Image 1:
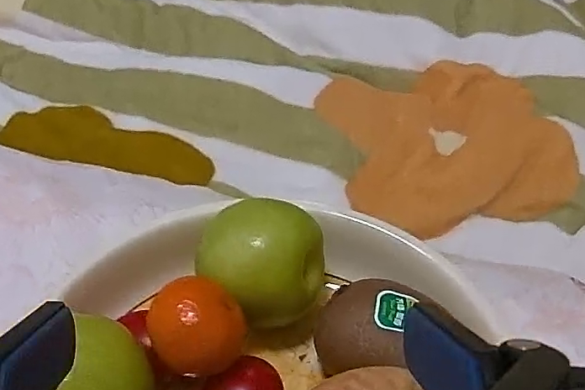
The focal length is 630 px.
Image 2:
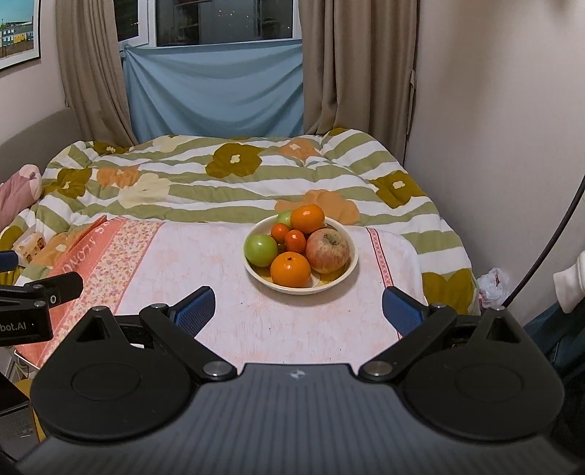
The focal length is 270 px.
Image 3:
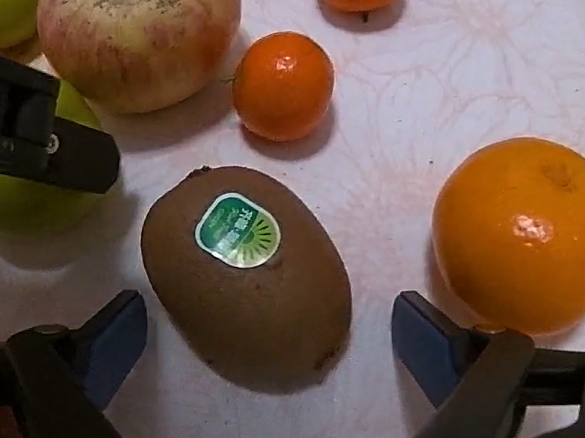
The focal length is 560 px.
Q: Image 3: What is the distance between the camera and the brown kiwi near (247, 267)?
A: 13.8 centimetres or so.
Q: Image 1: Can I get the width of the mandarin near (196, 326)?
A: About 3.6 centimetres, judging by the image.
